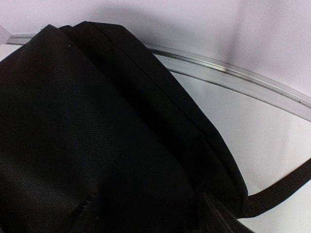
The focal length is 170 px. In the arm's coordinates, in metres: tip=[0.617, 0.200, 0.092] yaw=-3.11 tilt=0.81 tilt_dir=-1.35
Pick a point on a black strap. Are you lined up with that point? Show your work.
Black strap: at (281, 186)
Where the gripper would land if lowered vertically: (155, 200)
Offset right in the picture ≈ 0.137 m
Offset up in the picture ≈ -0.013 m (measured in the arm's xy plane; from this camera angle, the point appears above the landing spot)
Picture right, in the arm's axes = (cos(yaw), sin(yaw)) = (cos(-3.11), sin(-3.11)) = (-1.000, -0.032)
Picture up, in the arm's axes = (-sin(yaw), cos(yaw)) = (0.032, -1.000)
Move = offset right × picture right + offset up × picture up = 0.137 × (-1.000, -0.032) + (-0.013) × (0.032, -1.000) = (-0.137, 0.009) m
New position = tip + move = (0.617, 0.200) + (-0.137, 0.009) = (0.480, 0.209) m
Distance to move = √((-0.137)² + 0.009²) = 0.137 m
Lined up (within 0.02 m)? 0.137 ≥ 0.02, so no
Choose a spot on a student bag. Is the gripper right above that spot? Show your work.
Student bag: at (87, 136)
Where the gripper would land if lowered vertically: (155, 200)
Offset right in the picture ≈ -0.044 m
Offset up in the picture ≈ 0.040 m
Picture right, in the arm's axes = (cos(yaw), sin(yaw)) = (cos(-3.11), sin(-3.11)) = (-1.000, -0.032)
Picture up, in the arm's axes = (-sin(yaw), cos(yaw)) = (0.032, -1.000)
Move = offset right × picture right + offset up × picture up = -0.044 × (-1.000, -0.032) + 0.040 × (0.032, -1.000) = (0.045, -0.039) m
New position = tip + move = (0.617, 0.200) + (0.045, -0.039) = (0.662, 0.161) m
Distance to move = √(0.045² + (-0.039)²) = 0.060 m
Lined up (within 0.02 m)? 0.060 ≥ 0.02, so no
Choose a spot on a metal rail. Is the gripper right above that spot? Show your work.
Metal rail: at (233, 74)
Where the gripper would land if lowered vertically: (155, 200)
Offset right in the picture ≈ 0.096 m
Offset up in the picture ≈ 0.142 m
Picture right, in the arm's axes = (cos(yaw), sin(yaw)) = (cos(-3.11), sin(-3.11)) = (-1.000, -0.032)
Picture up, in the arm's axes = (-sin(yaw), cos(yaw)) = (0.032, -1.000)
Move = offset right × picture right + offset up × picture up = 0.096 × (-1.000, -0.032) + 0.142 × (0.032, -1.000) = (-0.091, -0.145) m
New position = tip + move = (0.617, 0.200) + (-0.091, -0.145) = (0.526, 0.055) m
Distance to move = √((-0.091)² + (-0.145)²) = 0.171 m
Lined up (within 0.02 m)? 0.171 ≥ 0.02, so no
